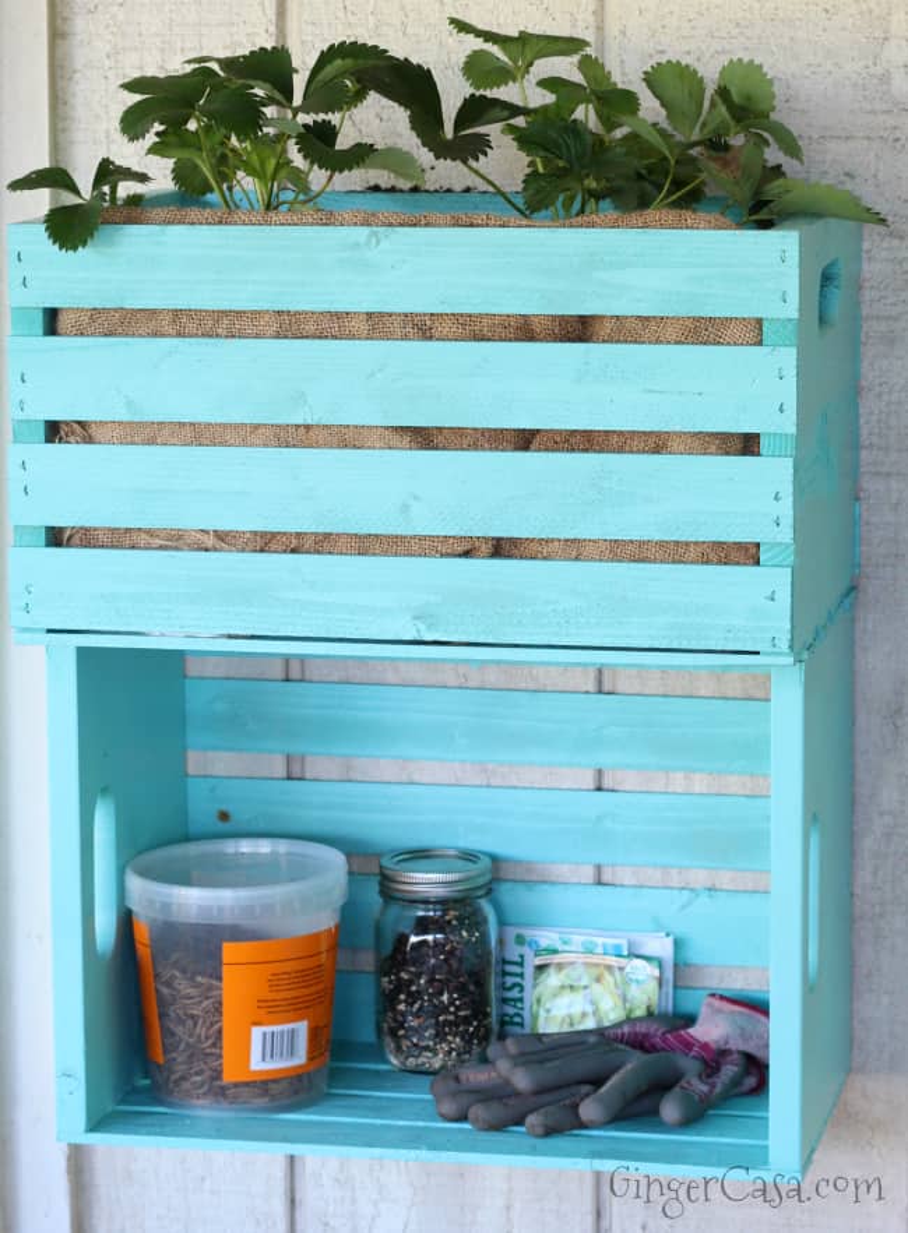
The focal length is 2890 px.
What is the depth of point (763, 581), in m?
1.577
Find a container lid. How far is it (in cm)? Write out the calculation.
Location: (235, 880)
Opposite edges: (126, 883), (344, 877)
Size in the image = √((344 − 126)² + (883 − 877)²) = 218 px
True size ≈ 13.5 cm
Depth = focal length × true size ÷ size in the image = 2890 × 13.5 ÷ 218 = 179.0 cm
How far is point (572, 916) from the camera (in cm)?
185.0
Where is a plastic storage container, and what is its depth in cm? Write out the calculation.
Location: (238, 969)
Opposite edges: (238, 841), (238, 1106)
Size in the image = 1106 − 841 = 265 px
True size ≈ 16.0 cm
Depth = focal length × true size ÷ size in the image = 2890 × 16.0 ÷ 265 = 174.5 cm
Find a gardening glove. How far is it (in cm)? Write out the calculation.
Location: (613, 1073)
Opposite edges: (437, 1101), (767, 1045)
Size in the image = √((767 − 437)² + (1101 − 1045)²) = 335 px
True size ≈ 20.0 cm
Depth = focal length × true size ÷ size in the image = 2890 × 20.0 ÷ 335 = 172.5 cm
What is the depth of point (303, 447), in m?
1.617
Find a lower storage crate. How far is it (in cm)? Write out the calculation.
Location: (545, 841)
Opposite edges: (53, 852), (847, 880)
Size in the image = √((847 − 53)² + (880 − 852)²) = 794 px
True size ≈ 50.3 cm
Depth = focal length × true size ÷ size in the image = 2890 × 50.3 ÷ 794 = 183.1 cm
